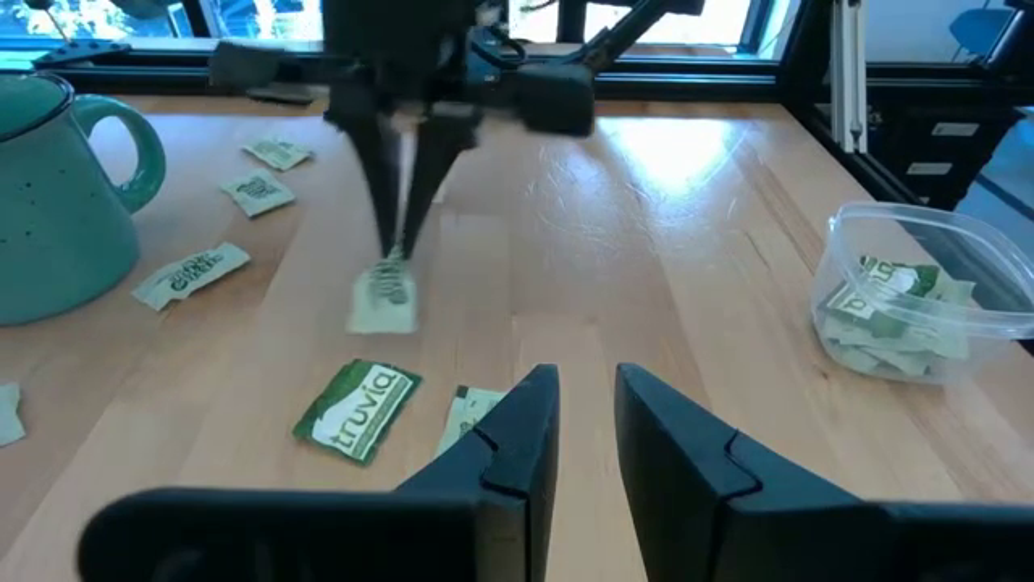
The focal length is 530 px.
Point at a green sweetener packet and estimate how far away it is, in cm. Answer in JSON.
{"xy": [346, 421], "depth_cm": 23.0}
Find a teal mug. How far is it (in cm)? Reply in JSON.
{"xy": [70, 248], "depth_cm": 26.7}
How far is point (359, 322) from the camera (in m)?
0.280
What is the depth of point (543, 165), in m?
0.417
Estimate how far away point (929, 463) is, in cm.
22.8
